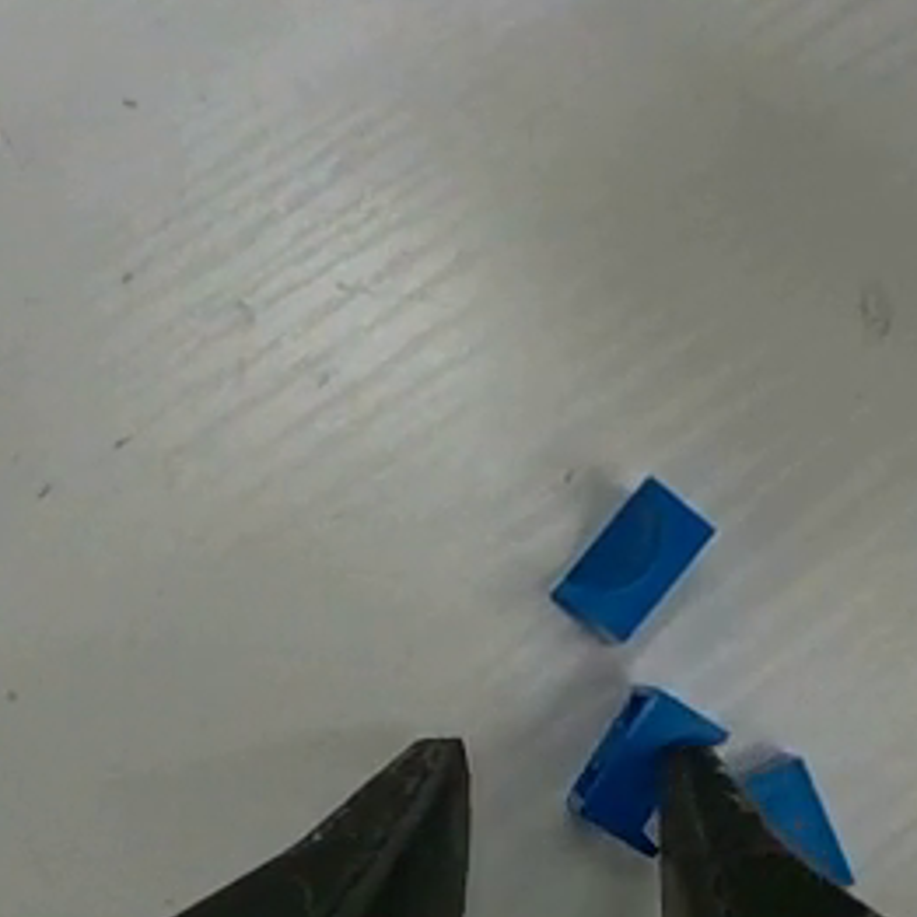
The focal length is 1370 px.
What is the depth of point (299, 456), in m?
0.16
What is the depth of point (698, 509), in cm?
16.3
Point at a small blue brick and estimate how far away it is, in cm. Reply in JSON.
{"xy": [652, 537], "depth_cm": 15.3}
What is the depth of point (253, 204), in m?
0.16
